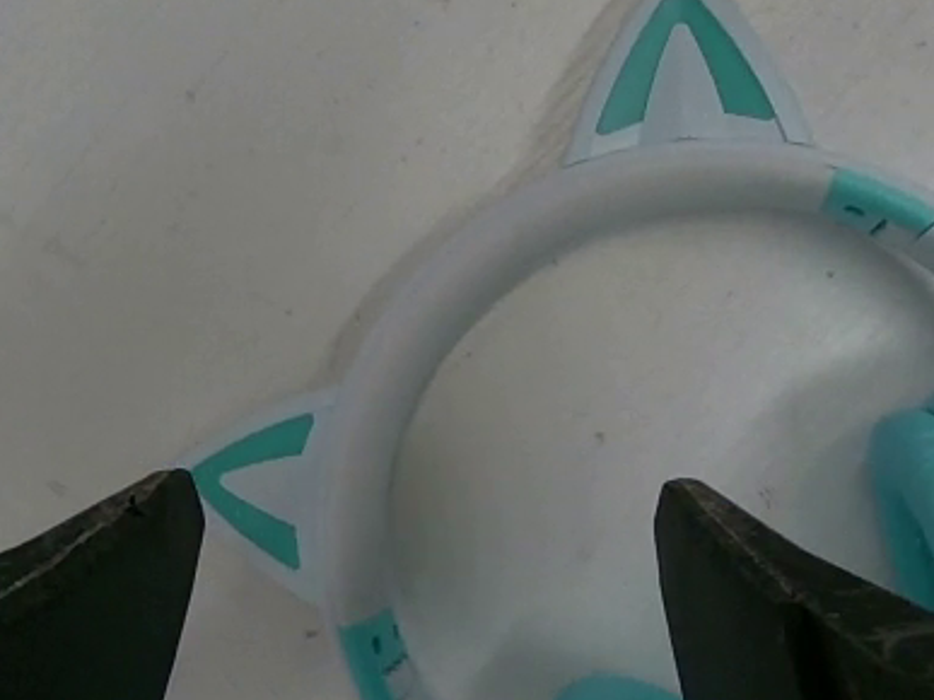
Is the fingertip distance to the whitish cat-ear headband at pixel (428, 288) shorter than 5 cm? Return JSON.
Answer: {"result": false}
